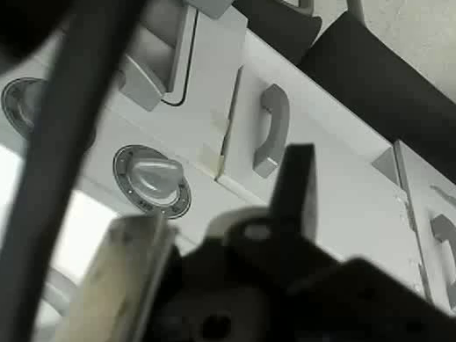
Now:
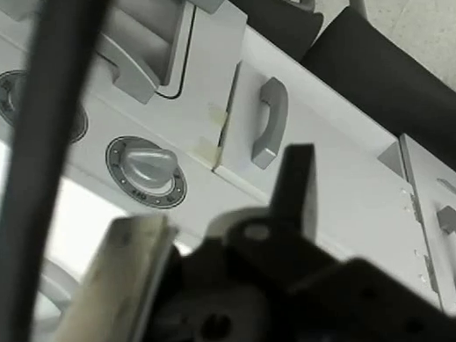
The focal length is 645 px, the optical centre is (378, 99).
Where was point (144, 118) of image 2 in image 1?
[150, 126]
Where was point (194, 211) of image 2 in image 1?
[199, 221]
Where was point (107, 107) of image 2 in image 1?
[115, 116]
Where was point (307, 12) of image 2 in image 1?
[306, 16]
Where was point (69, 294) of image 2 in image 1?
[74, 302]
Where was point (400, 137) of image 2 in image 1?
[394, 143]
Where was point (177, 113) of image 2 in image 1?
[181, 121]
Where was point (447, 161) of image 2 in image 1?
[440, 167]
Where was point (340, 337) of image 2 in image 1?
on the gripper
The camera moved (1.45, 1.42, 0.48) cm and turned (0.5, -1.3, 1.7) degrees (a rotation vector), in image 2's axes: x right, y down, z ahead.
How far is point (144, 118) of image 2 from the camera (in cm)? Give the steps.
Same point in image 1: (150, 126)
Lens distortion: small
With the camera's turn undone = (150, 126) rotated by (-0.5, 1.3, -1.7) degrees = (167, 138)
Disparity in x = 167 − 144 = 23 px
Pixels from centre = 167 − 378 = -211 px
Depth = (focal length × move right − pixels from centre × move ahead) ÷ disparity = (645 × 1.45 − (-211) × 0.48) ÷ 23 = (935.25 − (-101.28)) ÷ 23 = 1036.53 ÷ 23 = 45.1 cm
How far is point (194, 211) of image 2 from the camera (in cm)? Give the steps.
Same point in image 1: (199, 221)
Lens distortion: small
With the camera's turn undone = (199, 221) rotated by (-0.5, 1.3, -1.7) degrees = (218, 231)
Disparity in x = 218 − 194 = 24 px
Pixels from centre = 218 − 378 = -160 px
Depth = (focal length × move right − pixels from centre × move ahead) ÷ disparity = (645 × 1.45 − (-160) × 0.48) ÷ 24 = (935.25 − (-76.8)) ÷ 24 = 1012.05 ÷ 24 = 42.2 cm
